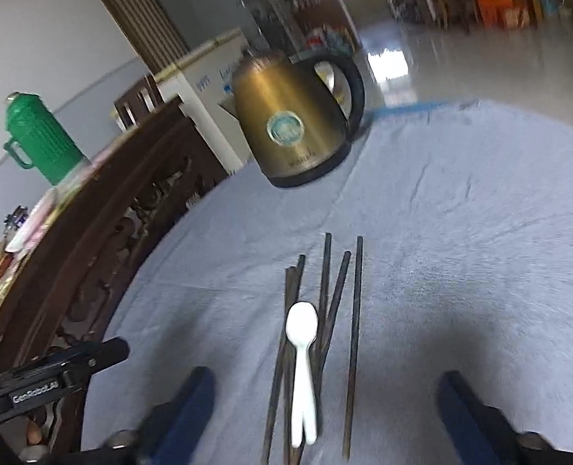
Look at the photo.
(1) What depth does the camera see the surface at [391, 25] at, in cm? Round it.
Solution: 374cm
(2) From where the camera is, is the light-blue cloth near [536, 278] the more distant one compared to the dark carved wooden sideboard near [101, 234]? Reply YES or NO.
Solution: NO
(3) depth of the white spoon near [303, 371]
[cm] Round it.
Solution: 29cm
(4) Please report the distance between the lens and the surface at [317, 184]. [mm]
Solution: 509mm
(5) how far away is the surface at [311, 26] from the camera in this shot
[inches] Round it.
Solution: 145in
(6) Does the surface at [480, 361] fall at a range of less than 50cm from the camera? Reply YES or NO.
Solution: YES
